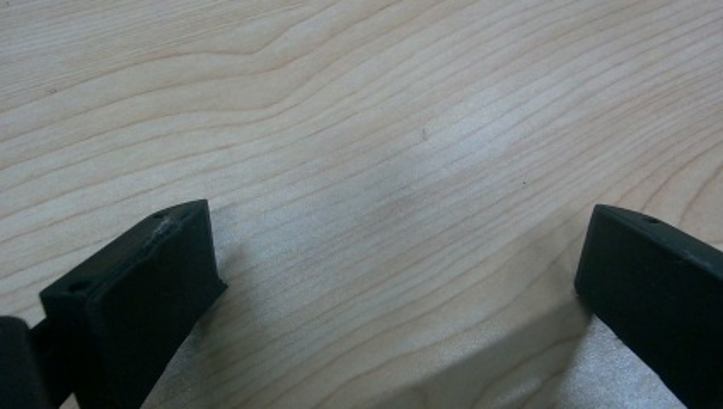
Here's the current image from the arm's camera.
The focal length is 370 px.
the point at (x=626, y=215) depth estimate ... 3.0 inches.
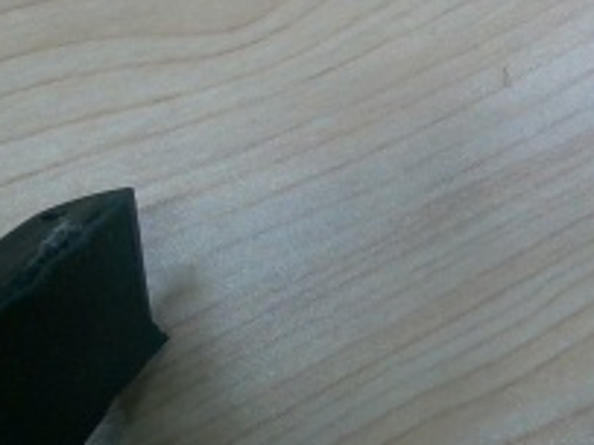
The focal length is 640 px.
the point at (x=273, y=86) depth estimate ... 4.5 inches.
